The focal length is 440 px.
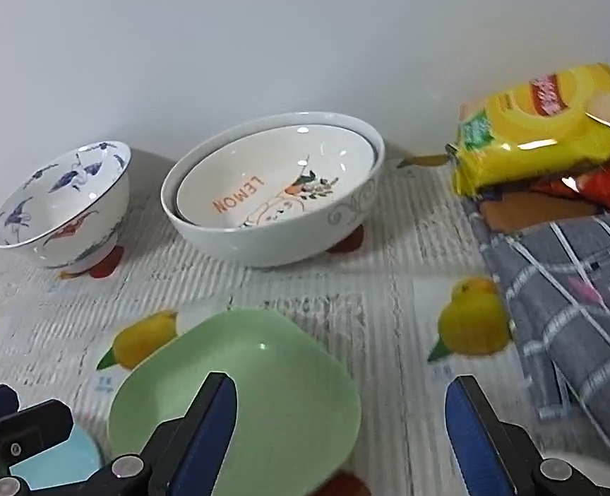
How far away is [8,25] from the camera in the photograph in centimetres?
37.7

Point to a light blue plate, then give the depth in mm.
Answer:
(60, 463), 240 mm

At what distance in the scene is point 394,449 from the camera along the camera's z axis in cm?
22.8

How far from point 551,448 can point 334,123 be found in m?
0.343

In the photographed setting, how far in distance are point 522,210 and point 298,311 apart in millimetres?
210

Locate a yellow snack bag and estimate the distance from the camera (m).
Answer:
[543, 131], 0.313 m

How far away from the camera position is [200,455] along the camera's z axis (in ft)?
0.282

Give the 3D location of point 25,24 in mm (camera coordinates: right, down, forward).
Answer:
(-328, -261, 380)

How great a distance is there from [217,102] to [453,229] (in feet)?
0.911

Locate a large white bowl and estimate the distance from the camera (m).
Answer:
(275, 244), 0.315 m

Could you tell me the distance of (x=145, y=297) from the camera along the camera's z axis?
0.370m

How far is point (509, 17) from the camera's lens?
362 mm

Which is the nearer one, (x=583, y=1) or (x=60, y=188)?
(x=583, y=1)

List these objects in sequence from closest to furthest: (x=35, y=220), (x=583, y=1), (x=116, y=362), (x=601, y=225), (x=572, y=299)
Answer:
(x=572, y=299) < (x=601, y=225) < (x=116, y=362) < (x=583, y=1) < (x=35, y=220)

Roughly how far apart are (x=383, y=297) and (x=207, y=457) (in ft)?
0.789

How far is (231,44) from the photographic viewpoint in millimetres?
407

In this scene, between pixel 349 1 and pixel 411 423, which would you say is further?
pixel 349 1

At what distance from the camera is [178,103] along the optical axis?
0.448 metres

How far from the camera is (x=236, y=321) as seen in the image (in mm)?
299

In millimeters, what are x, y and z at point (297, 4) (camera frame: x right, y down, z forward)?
(-11, -237, 378)

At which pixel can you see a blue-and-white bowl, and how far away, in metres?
(63,201), 0.474 metres

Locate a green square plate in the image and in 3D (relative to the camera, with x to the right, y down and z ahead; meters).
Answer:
(254,392), at (-0.034, 0.095, 0.275)
